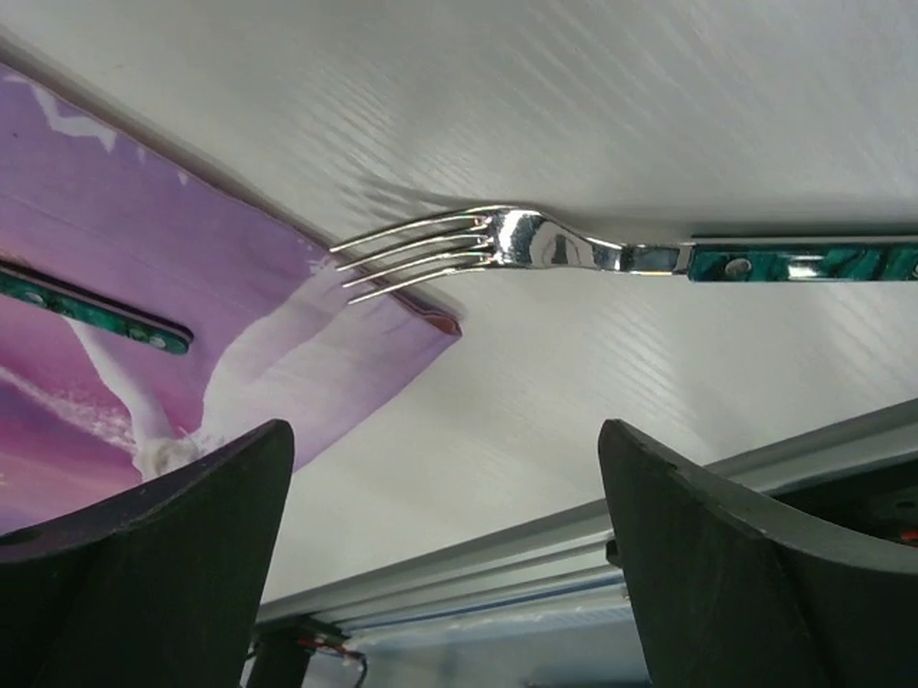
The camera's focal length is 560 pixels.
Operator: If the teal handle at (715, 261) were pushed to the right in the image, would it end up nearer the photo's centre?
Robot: no
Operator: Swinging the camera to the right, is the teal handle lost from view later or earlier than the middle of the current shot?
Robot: later
